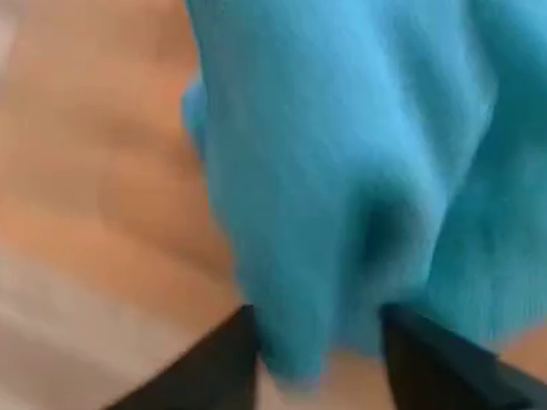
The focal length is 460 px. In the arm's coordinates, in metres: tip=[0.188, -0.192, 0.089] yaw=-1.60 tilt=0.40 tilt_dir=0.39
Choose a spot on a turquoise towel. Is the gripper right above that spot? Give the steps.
Turquoise towel: at (460, 142)
Spot straight below the gripper: (330, 323)
Error right in the image ≈ 0.028 m
Error up in the image ≈ 0.041 m
Image right, in the arm's axes = (cos(yaw), sin(yaw)) = (cos(-1.60), sin(-1.60)) = (-0.029, -1.000)
Image up, in the arm's axes = (-sin(yaw), cos(yaw)) = (1.000, -0.029)
Move = error right · image right + error up · image up = 0.028 · (-0.029, -1.000) + 0.041 · (1.000, -0.029) = (0.040, -0.029) m
Target = tip + move = (0.188, -0.192) + (0.040, -0.029) = (0.228, -0.221) m
Distance to move = √(0.040² + (-0.029)²) = 0.049 m
Lined up (within 0.02 m)? 0.049 ≥ 0.02, so no
